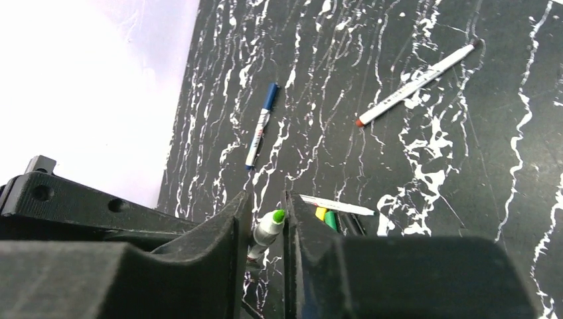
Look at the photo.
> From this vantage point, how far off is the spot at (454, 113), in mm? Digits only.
265
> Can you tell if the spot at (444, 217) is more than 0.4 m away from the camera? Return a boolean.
false
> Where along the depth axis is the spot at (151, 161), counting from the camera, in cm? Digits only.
71.8
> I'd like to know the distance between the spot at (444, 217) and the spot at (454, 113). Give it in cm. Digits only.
9.7
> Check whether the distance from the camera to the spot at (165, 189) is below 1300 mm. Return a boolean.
true
